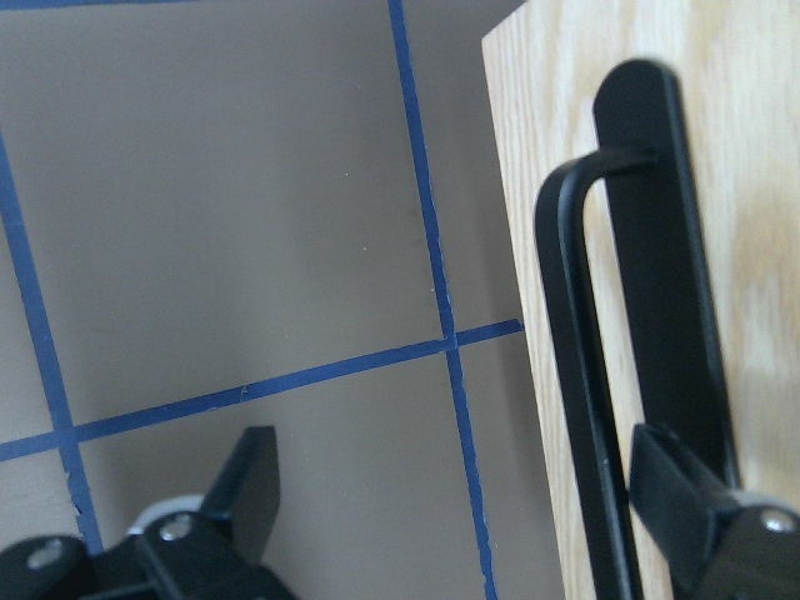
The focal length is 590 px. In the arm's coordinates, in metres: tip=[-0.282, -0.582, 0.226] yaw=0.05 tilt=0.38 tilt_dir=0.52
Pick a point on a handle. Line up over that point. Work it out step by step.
Handle: at (574, 376)
Where the gripper would land: (317, 348)
Gap right in the image ≈ 0.026 m
Gap up in the image ≈ 0.019 m (measured in the arm's xy plane; from this camera angle, the point appears below the landing spot)
Image right, in the arm's axes = (cos(yaw), sin(yaw)) = (cos(0.05), sin(0.05)) = (0.999, 0.050)
Image up, in the arm's axes = (-sin(yaw), cos(yaw)) = (-0.050, 0.999)
Move = gap right * image right + gap up * image up = 0.026 * (0.999, 0.050) + 0.019 * (-0.050, 0.999) = (0.025, 0.020) m
Target = tip + move = (-0.282, -0.582) + (0.025, 0.020) = (-0.257, -0.562) m
Distance to move = sqrt(0.025^2 + 0.020^2) = 0.032 m
Lined up before the move (within 0.02 m)? 0.032 >= 0.02, so no
